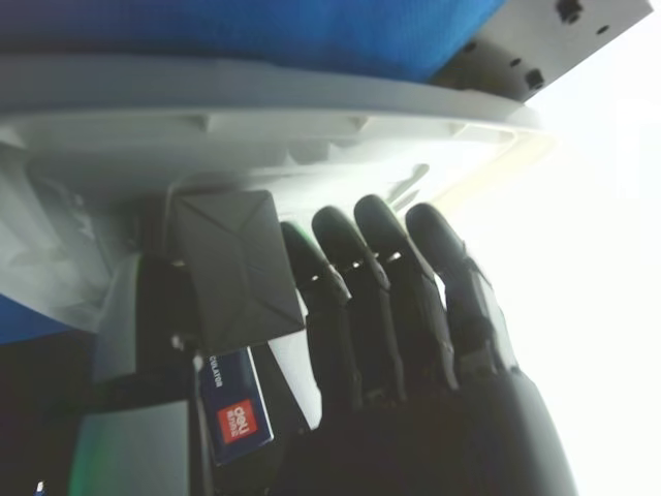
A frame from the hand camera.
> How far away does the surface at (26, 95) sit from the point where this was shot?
Roughly 6.2 cm.
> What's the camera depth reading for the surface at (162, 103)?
7.1 cm, roughly.
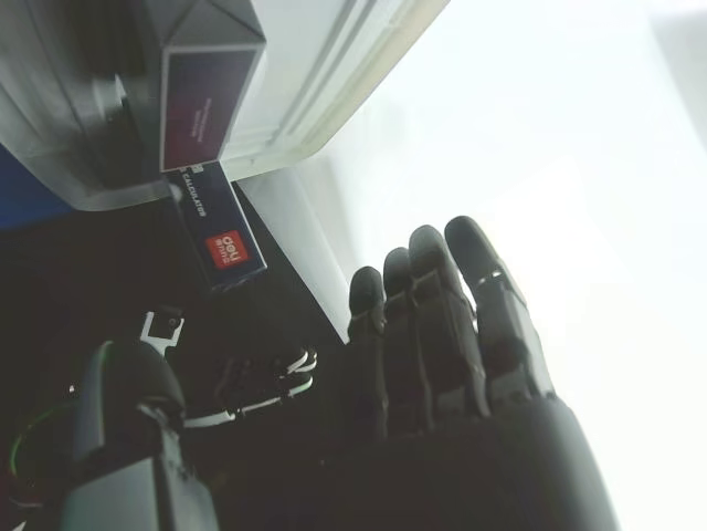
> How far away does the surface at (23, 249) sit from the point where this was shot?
Roughly 35.0 cm.
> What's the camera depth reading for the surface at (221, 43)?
12.3 cm, roughly.
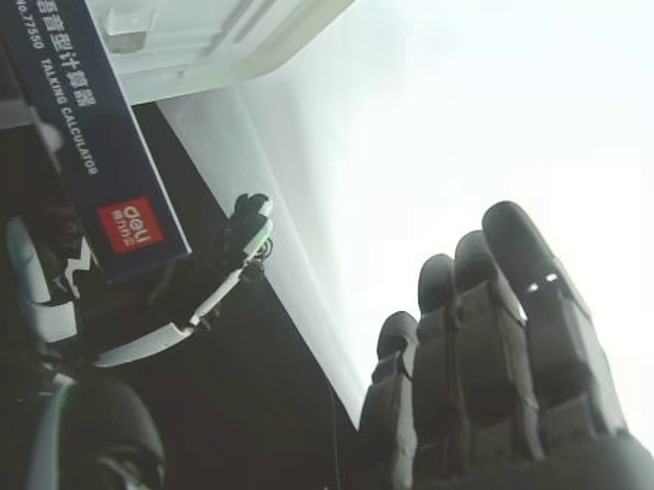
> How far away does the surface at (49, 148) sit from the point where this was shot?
Roughly 21.2 cm.
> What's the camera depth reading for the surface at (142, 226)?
22.4 cm, roughly.
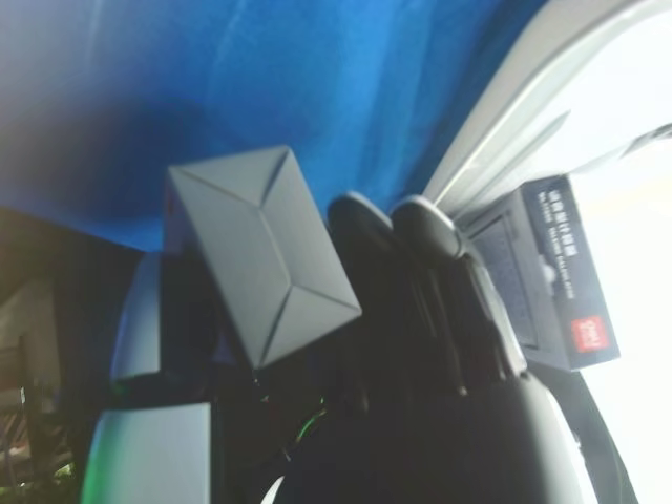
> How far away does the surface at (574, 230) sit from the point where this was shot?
Roughly 23.2 cm.
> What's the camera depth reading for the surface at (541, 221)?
23.5 cm, roughly.
